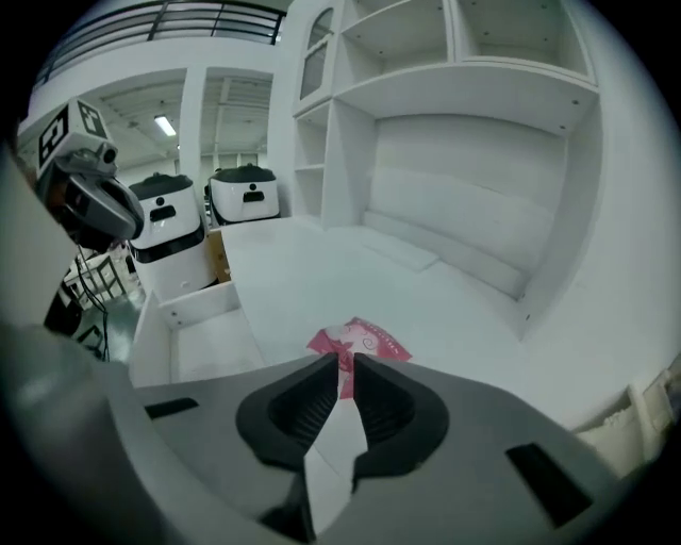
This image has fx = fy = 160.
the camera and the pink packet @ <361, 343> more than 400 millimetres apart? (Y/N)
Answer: N.
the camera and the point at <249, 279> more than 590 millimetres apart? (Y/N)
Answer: N.
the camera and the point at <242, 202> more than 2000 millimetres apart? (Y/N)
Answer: N.
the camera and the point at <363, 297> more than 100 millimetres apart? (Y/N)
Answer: Y.
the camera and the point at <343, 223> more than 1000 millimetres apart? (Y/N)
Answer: N.
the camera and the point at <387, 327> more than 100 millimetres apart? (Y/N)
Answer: Y.
